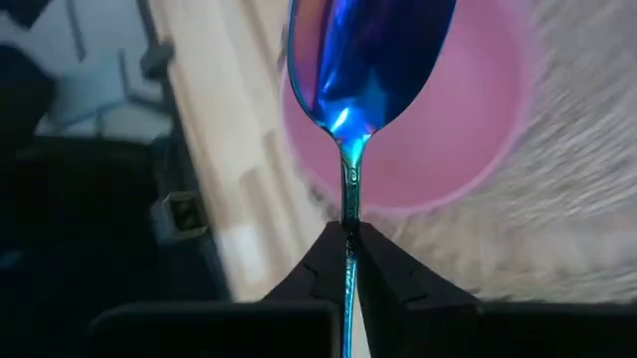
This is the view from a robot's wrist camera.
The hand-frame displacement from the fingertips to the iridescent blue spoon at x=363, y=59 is 0.2 cm right, 5.6 cm up and 0.3 cm forward.
